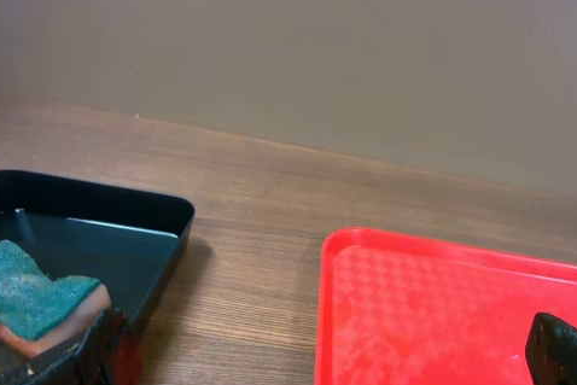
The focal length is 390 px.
The sideways correction needed to align the end effector with the red tray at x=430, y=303 is 90 mm right.
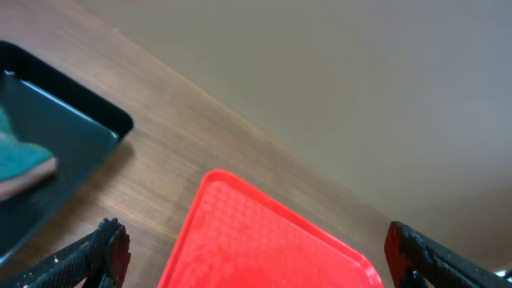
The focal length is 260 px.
The sideways correction needed to align the end effector with the red tray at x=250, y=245 is 9 mm left.
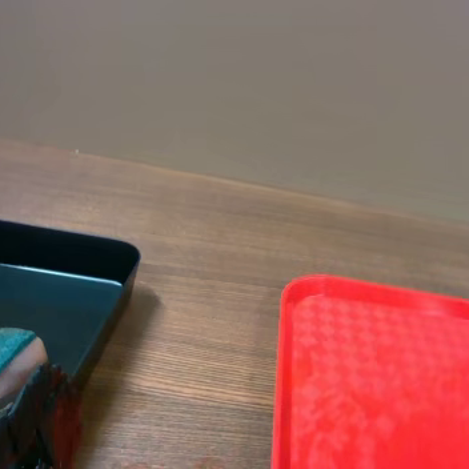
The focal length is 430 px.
The sideways correction needed to align the end effector with the red tray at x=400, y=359 is 90 mm right.
